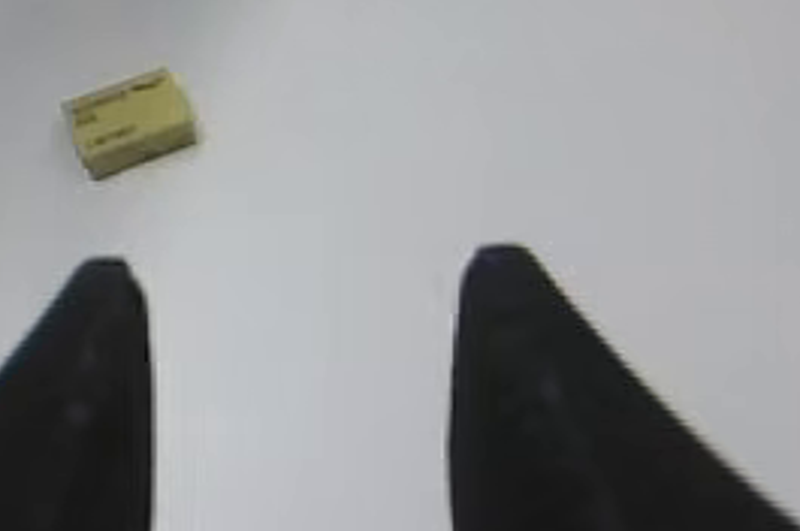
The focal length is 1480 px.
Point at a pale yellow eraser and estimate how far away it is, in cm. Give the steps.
Location: (128, 122)
Edge pixels: (75, 145), (185, 102)
Apparent size = sqrt((185 - 75)**2 + (145 - 102)**2) = 118 px
Physical size ~ 3.1 cm
Distance = focal length * physical size / apparent size = 1480 * 3.1 / 118 = 38.9 cm
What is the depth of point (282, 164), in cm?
39.1
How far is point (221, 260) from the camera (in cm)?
37.5
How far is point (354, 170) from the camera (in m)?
0.389
